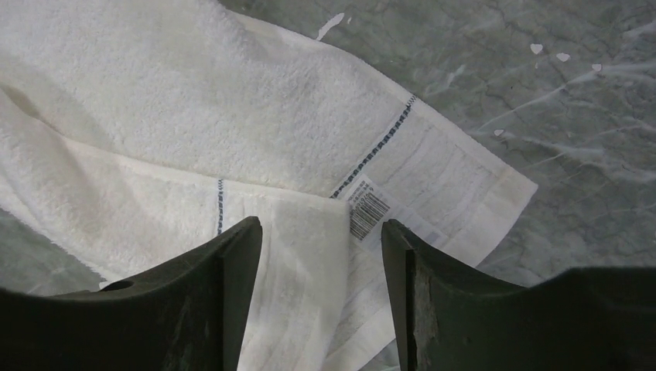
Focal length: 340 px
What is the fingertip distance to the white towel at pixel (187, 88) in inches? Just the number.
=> 3.7
